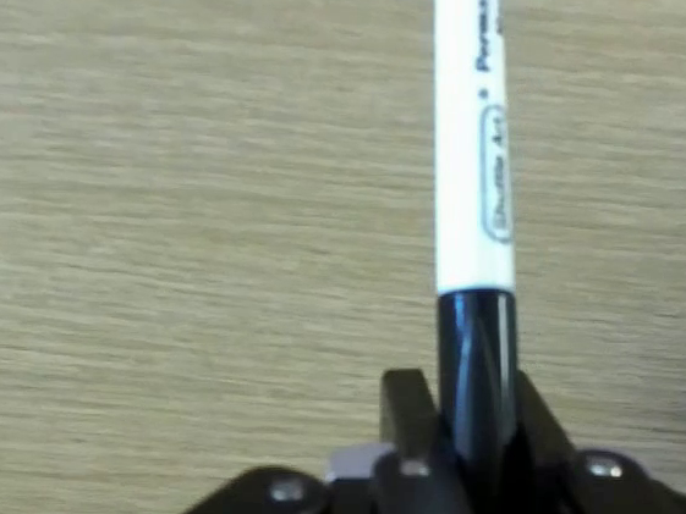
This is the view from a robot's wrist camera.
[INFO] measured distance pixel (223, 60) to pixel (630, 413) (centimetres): 15.9
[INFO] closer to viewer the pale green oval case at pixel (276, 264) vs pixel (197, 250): Can't see any pale green oval case.
